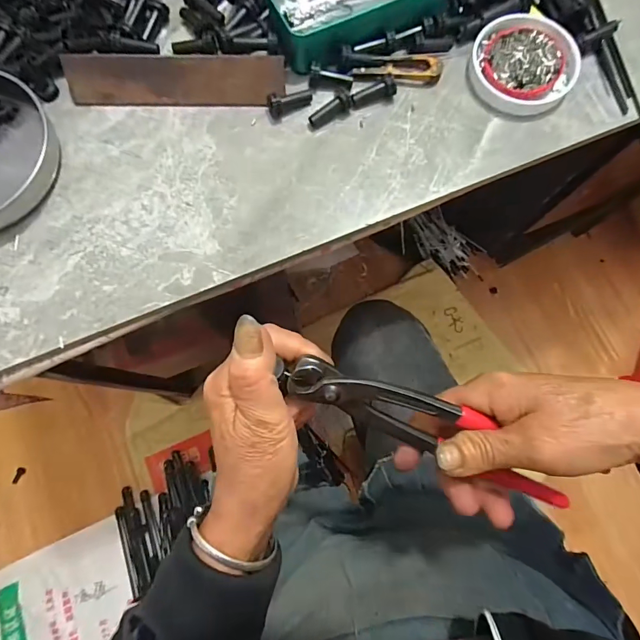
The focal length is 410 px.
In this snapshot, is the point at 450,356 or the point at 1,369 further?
the point at 450,356

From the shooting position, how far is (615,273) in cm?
120.9

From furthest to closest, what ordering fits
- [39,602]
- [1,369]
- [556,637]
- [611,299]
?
[611,299] > [39,602] > [1,369] > [556,637]

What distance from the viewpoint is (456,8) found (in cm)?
37.2

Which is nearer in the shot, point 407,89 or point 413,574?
point 413,574

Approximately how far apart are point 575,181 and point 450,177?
0.510 meters

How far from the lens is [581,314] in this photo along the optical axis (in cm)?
115.9

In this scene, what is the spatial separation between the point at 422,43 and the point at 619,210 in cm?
108.5

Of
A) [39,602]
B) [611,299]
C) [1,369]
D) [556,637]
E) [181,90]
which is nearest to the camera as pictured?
[556,637]

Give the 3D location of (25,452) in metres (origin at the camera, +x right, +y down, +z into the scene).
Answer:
(-0.790, 0.355, 1.094)

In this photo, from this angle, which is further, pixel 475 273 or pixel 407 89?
pixel 475 273

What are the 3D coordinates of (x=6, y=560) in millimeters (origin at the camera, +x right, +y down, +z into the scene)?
(-807, 621, 1048)

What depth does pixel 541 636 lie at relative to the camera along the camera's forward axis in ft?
0.715

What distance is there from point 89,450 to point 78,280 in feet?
3.155

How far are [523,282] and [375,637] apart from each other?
1073 millimetres

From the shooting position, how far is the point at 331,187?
34.2cm

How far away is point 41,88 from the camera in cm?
36.2

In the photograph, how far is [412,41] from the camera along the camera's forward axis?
0.363m

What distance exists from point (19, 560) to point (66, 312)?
1.081 m

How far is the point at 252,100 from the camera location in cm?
35.9

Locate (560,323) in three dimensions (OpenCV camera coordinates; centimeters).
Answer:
(67.9, 0.9, 115.0)

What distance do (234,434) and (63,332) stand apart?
18.5cm

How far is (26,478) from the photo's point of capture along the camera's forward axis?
1087mm
